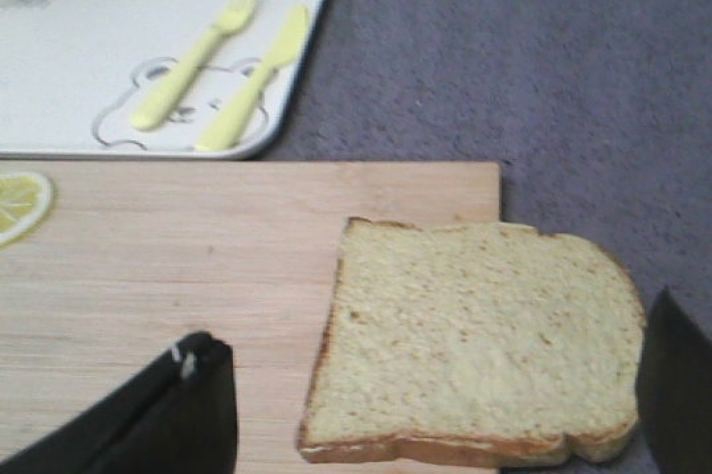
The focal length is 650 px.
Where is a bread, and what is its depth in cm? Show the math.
Pixel: (481, 346)
Endpoints: (468, 464), (475, 224)
Apparent size = √((475 − 468)² + (464 − 224)²) = 240 px
Physical size ≈ 11.3 cm
Depth = focal length × physical size ÷ apparent size = 650 × 11.3 ÷ 240 = 30.6 cm
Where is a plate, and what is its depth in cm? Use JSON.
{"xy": [89, 44], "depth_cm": 49.5}
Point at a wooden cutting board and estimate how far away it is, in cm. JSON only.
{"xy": [148, 253], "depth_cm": 34.6}
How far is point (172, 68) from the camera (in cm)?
46.8
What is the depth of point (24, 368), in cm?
30.8
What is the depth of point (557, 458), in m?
0.260
